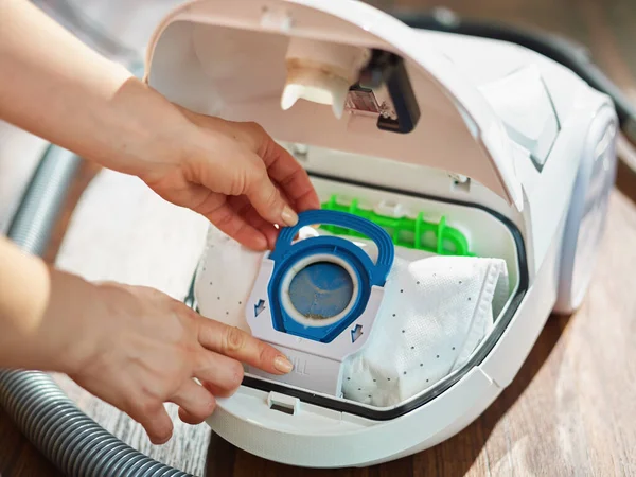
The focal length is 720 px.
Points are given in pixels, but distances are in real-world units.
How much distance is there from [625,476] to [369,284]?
335 millimetres

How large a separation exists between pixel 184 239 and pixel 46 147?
0.32 meters

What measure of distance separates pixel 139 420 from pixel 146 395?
4 centimetres

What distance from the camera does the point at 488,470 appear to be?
74 centimetres

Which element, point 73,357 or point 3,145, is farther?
point 3,145

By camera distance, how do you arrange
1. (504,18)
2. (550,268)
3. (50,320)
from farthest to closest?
(504,18) → (550,268) → (50,320)

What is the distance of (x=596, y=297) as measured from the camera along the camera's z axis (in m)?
0.95

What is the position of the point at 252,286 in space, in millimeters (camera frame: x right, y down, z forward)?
(-68, 50, 742)

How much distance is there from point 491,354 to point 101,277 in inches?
21.3

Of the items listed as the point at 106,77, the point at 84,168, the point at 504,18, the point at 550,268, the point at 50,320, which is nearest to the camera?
the point at 50,320

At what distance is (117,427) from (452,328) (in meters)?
0.39

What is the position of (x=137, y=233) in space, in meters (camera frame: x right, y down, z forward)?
(-0.26, -0.01, 1.03)

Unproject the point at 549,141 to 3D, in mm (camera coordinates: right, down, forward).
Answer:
(261, -109, 805)

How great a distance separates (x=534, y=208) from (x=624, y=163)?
1.75 ft

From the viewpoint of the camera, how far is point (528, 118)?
79 cm

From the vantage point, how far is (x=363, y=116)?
715 millimetres

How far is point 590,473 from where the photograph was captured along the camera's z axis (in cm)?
74

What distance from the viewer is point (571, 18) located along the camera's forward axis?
160 centimetres

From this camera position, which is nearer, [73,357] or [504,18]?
[73,357]

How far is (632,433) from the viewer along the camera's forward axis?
2.58 ft

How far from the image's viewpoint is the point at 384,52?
568 mm

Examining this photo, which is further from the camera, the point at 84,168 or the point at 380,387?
the point at 84,168

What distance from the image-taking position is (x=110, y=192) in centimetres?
111
